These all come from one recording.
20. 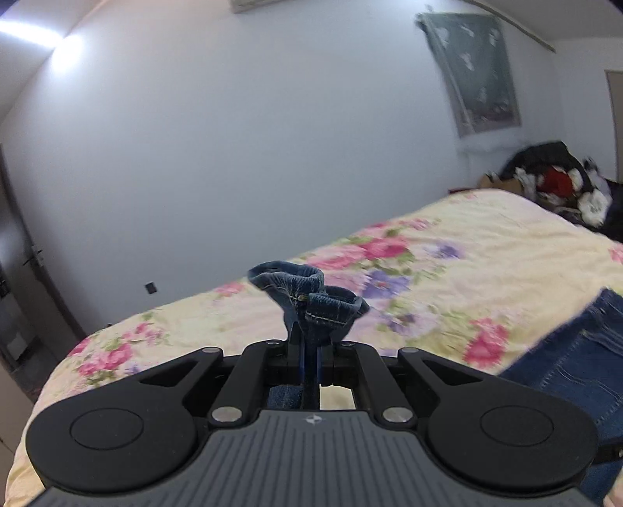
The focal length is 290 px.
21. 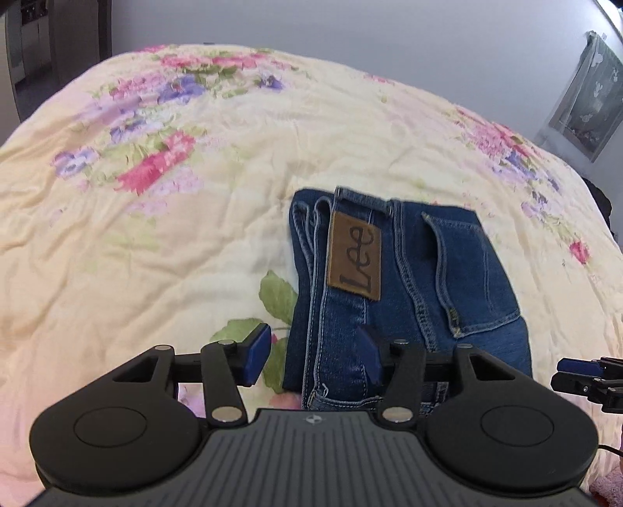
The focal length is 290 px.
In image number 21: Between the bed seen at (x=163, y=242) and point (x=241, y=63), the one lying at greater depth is point (x=241, y=63).
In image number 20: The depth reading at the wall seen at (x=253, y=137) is 1.6m.
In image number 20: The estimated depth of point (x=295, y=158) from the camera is 1.7m.
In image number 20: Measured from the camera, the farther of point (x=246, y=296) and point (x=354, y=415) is point (x=246, y=296).
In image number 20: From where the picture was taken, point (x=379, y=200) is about 1.9m away.
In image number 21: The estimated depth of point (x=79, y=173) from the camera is 0.3m.
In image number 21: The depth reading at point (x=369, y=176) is 0.4m.
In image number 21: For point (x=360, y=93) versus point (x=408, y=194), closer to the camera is point (x=408, y=194).
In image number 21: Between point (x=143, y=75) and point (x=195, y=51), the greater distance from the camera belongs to point (x=195, y=51).
